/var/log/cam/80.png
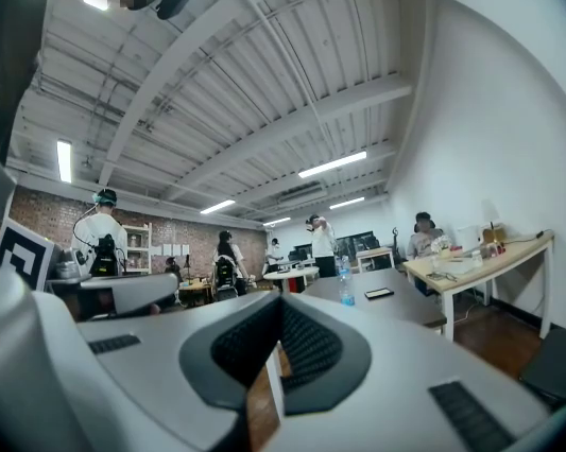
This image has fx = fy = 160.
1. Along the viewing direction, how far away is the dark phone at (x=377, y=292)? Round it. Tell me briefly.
Roughly 0.9 m from the viewpoint.
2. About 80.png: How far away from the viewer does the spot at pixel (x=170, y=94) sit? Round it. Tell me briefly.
Roughly 1.3 m.
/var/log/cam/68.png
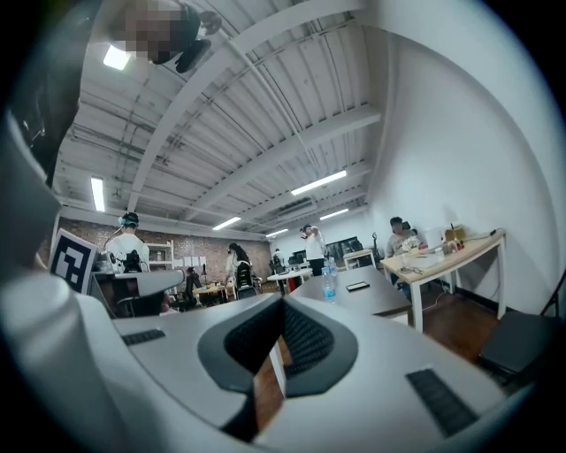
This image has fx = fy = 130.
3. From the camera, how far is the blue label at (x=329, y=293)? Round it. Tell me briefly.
0.8 m or so.
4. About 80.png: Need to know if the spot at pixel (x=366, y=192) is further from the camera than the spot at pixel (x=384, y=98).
Yes.
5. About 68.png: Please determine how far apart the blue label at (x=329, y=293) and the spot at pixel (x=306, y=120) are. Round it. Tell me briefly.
My estimate is 2.4 m.
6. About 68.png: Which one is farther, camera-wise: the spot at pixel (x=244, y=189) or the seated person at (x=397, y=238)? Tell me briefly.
The spot at pixel (x=244, y=189) is deeper.
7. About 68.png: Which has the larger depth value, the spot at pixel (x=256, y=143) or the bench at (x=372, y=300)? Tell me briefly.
The spot at pixel (x=256, y=143), it's more distant.
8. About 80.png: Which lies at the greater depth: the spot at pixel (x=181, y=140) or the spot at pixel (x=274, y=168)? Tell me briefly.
The more distant is the spot at pixel (x=274, y=168).
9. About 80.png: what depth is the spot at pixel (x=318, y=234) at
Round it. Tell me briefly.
Roughly 2.8 m.
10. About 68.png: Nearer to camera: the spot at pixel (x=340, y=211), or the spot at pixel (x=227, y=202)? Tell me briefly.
The spot at pixel (x=227, y=202) is nearer.
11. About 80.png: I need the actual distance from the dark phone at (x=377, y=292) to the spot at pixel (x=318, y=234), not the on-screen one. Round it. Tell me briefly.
It comes to 1.9 m.
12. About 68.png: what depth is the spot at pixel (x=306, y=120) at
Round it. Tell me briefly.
It's roughly 1.8 m from the lens.
